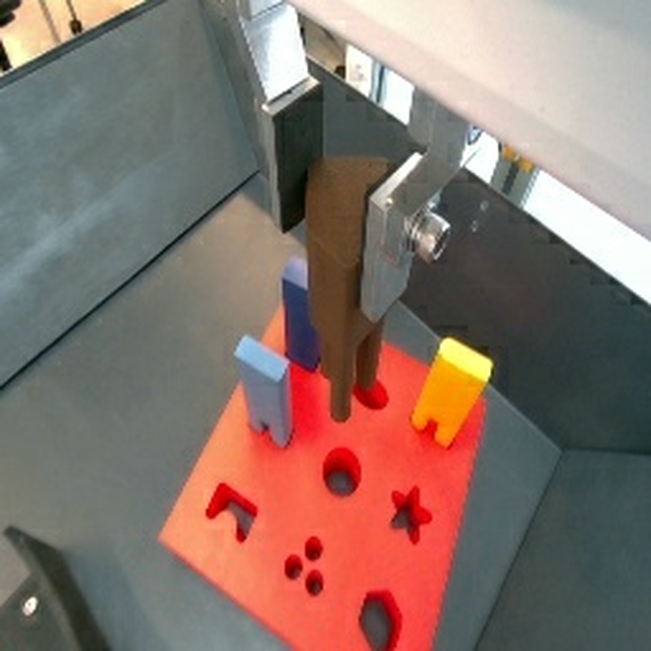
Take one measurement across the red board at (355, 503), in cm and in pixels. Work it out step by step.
True size ~ 23.0 cm
Edge pixels: (214, 430), (451, 552)
Size in the image = sqrt((451 - 214)**2 + (552 - 430)**2) = 267 px
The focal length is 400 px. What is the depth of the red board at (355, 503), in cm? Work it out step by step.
Depth = focal length * true size / size in the image = 400 * 23.0 / 267 = 34.5 cm
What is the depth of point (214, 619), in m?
0.359
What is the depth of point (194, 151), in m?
0.552
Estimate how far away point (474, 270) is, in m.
0.412
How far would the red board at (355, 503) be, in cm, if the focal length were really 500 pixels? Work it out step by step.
Depth = focal length * true size / size in the image = 500 * 23.0 / 267 = 43.1 cm
